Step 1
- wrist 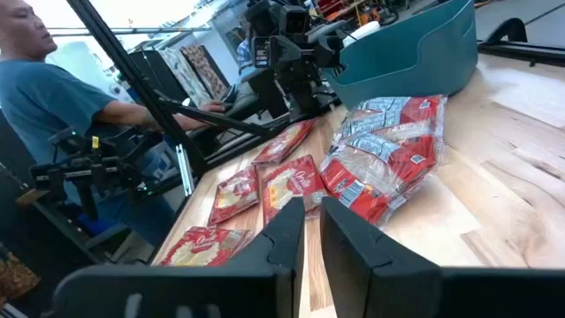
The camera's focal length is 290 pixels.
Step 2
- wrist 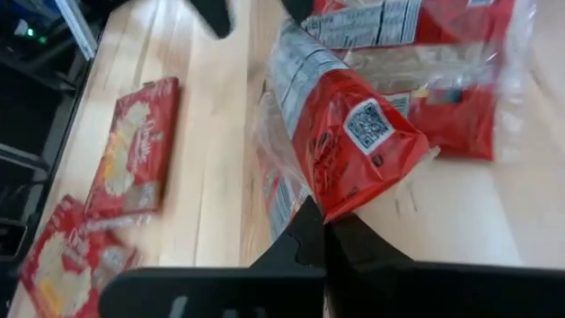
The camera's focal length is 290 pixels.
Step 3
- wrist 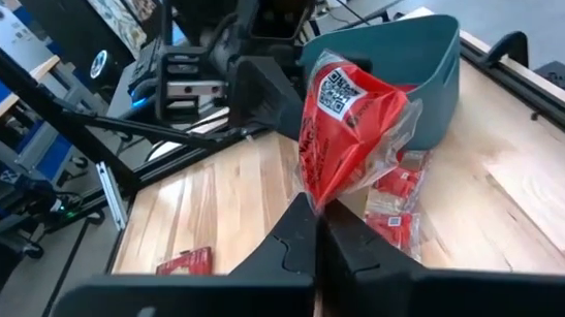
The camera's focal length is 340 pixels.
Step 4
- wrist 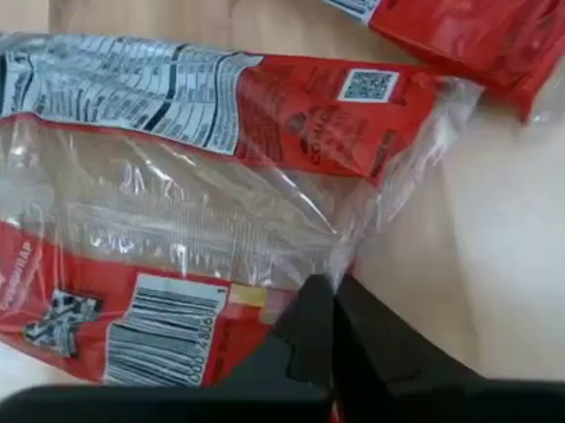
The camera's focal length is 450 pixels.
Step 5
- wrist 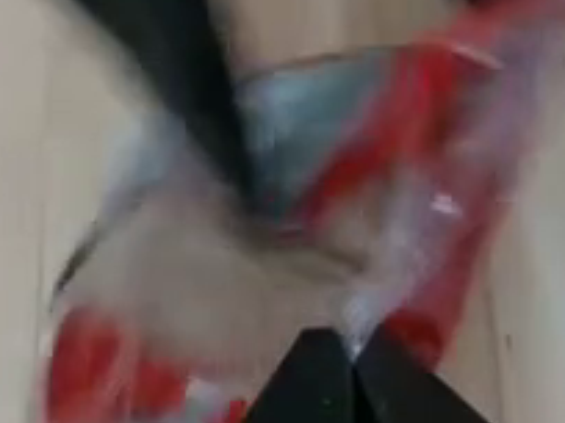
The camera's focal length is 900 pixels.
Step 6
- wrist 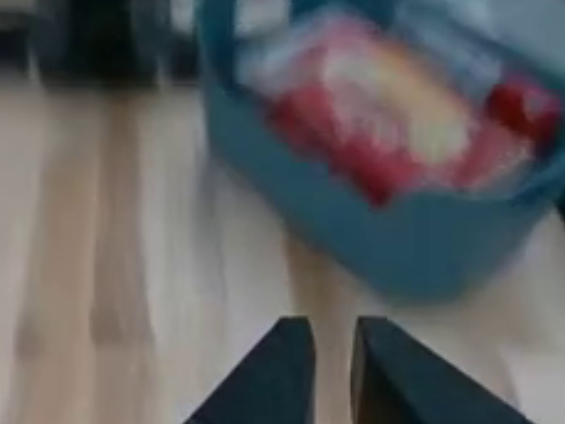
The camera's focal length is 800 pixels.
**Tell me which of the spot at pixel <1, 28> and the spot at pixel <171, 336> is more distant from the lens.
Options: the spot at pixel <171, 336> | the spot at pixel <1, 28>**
the spot at pixel <1, 28>

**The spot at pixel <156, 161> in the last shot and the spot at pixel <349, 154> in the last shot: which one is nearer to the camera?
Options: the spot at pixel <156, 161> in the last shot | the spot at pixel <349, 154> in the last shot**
the spot at pixel <349, 154> in the last shot

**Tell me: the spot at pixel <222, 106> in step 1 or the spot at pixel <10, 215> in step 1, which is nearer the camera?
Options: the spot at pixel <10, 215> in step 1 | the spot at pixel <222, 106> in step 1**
the spot at pixel <222, 106> in step 1

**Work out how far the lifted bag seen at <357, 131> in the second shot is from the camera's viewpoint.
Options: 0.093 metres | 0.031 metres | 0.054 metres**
0.093 metres

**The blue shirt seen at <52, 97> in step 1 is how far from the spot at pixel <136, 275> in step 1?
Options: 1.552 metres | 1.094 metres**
1.094 metres

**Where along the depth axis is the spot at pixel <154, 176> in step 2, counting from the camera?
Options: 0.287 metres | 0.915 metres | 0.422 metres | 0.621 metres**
0.287 metres

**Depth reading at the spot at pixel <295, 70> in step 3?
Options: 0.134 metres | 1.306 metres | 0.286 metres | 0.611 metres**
0.286 metres

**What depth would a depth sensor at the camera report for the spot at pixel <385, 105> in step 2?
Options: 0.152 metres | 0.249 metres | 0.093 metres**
0.093 metres

